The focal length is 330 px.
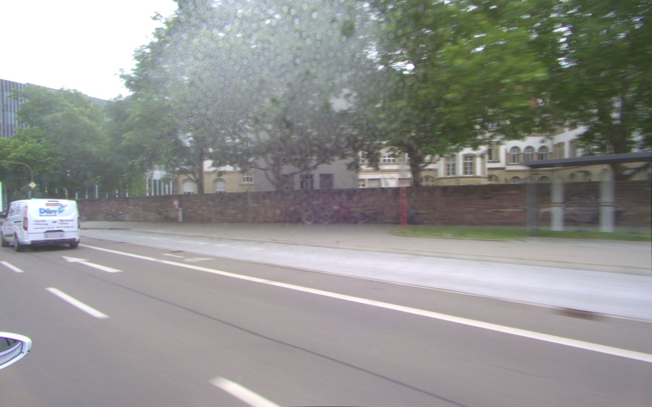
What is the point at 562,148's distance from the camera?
50.1m

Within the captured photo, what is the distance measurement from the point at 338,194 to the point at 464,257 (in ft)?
43.4

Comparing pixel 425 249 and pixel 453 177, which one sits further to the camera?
pixel 453 177

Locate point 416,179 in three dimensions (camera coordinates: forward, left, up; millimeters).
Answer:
(21673, -5856, 1875)

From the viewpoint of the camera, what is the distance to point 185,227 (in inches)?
842

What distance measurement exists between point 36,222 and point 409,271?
44.2ft

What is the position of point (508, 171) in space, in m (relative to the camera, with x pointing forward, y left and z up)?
(52.09, -28.50, 5.81)

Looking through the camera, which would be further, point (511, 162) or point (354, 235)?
point (511, 162)

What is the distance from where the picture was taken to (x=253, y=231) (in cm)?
1796

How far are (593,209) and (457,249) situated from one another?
12.4m

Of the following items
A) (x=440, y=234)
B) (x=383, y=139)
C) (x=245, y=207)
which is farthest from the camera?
(x=245, y=207)

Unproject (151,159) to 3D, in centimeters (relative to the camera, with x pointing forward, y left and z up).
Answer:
(2592, 1362, 372)

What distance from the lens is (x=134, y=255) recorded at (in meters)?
11.6

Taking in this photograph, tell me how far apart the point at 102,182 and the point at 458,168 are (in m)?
49.8

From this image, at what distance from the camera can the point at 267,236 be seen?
49.9 ft

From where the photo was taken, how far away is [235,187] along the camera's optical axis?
48.0 m

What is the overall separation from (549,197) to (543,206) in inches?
20.9

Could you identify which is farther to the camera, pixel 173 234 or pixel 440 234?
pixel 173 234

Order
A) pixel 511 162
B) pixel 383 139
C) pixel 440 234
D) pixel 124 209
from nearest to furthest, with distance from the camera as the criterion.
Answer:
1. pixel 440 234
2. pixel 383 139
3. pixel 124 209
4. pixel 511 162

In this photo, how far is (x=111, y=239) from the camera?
17929 millimetres

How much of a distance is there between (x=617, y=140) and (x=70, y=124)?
4913 centimetres

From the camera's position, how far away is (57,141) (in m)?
42.3

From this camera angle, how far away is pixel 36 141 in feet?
117
